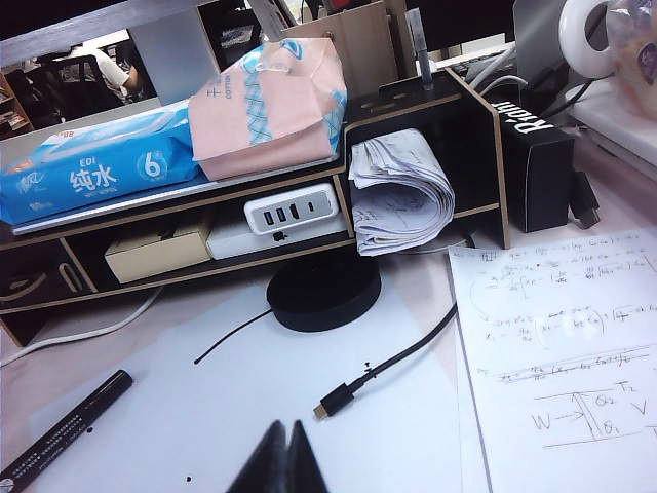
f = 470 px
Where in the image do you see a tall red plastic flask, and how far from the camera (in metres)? not in view
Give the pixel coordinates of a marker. (x=65, y=429)
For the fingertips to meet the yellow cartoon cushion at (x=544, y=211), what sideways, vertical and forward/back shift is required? no yellow cartoon cushion in view
